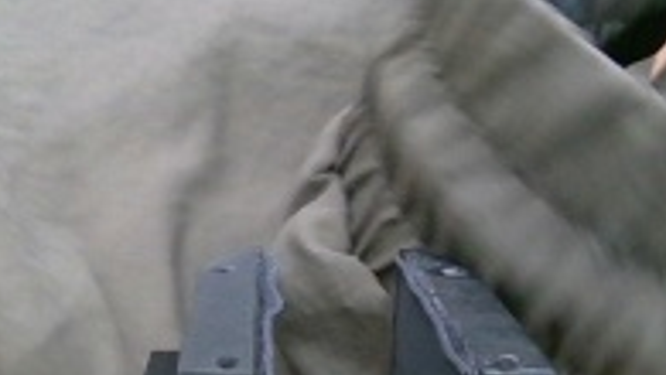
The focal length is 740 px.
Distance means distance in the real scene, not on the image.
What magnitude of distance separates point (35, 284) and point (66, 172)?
0.044 m

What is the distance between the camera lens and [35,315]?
0.113 metres

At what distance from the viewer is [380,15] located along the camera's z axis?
0.722ft

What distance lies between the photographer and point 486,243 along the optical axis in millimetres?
114

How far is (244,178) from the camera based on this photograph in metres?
0.173

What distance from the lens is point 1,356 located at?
10.4 cm

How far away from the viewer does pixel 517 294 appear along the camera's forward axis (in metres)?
0.108

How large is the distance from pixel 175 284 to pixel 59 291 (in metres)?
0.025

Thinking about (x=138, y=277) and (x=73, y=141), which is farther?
(x=73, y=141)

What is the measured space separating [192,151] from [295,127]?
28mm

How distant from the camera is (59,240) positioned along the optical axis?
0.451 feet

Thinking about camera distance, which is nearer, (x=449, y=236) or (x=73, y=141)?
(x=449, y=236)

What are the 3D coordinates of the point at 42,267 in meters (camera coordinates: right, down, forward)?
(-0.051, 0.014, 0.125)

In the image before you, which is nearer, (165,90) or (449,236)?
(449,236)

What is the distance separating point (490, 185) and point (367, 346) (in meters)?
0.032

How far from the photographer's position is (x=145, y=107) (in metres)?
0.174

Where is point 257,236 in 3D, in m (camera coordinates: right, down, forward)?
(-0.017, 0.011, 0.162)

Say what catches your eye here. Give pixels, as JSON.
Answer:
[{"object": "elastic waistband", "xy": [640, 226]}]
